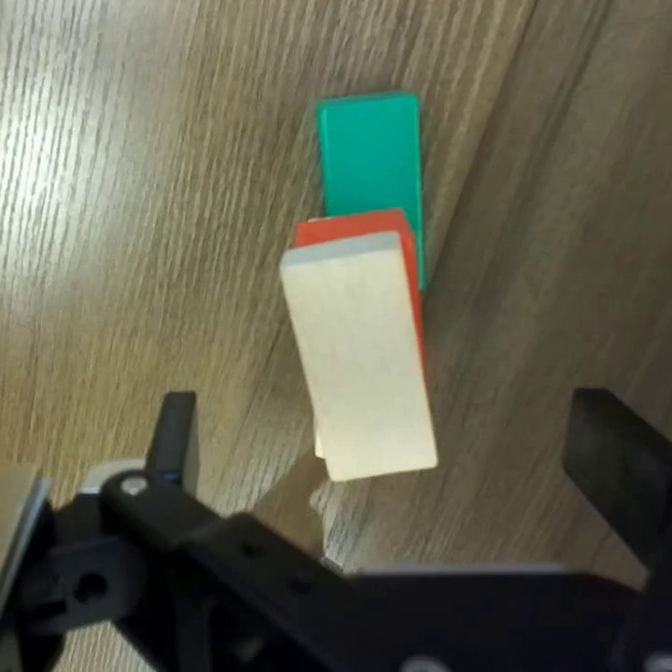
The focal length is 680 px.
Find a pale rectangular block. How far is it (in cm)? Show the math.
Position in the image: (345, 283)
Opposite edges: (337, 241), (380, 474)
Size in the image = √((380 − 337)² + (474 − 241)²) = 237 px
Actual size ≈ 6.2 cm
Depth = focal length × actual size / size in the image = 680 × 6.2 / 237 = 17.8 cm
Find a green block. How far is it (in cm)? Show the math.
Position in the image: (366, 122)
Opposite edges: (324, 194), (420, 190)
Size in the image = √((420 − 324)² + (194 − 190)²) = 96 px
Actual size ≈ 3.0 cm
Depth = focal length × actual size / size in the image = 680 × 3.0 / 96 = 21.2 cm
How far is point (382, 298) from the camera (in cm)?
16.3
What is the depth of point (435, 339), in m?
0.265
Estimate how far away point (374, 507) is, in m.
0.299
